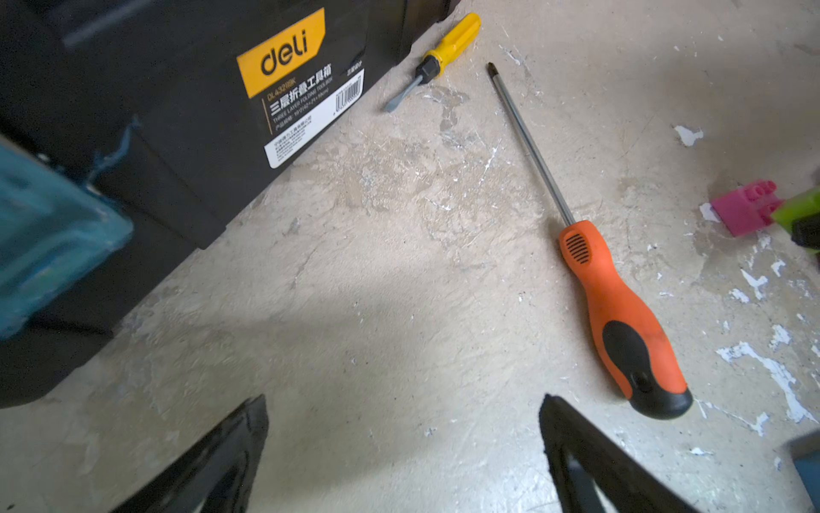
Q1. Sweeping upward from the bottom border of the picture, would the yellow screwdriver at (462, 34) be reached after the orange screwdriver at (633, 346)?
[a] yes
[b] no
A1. a

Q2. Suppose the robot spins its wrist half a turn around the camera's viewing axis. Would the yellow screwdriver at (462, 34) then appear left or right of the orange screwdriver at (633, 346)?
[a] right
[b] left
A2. a

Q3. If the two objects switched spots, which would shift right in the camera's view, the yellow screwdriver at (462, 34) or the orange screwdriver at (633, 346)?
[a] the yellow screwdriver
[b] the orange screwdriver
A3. a

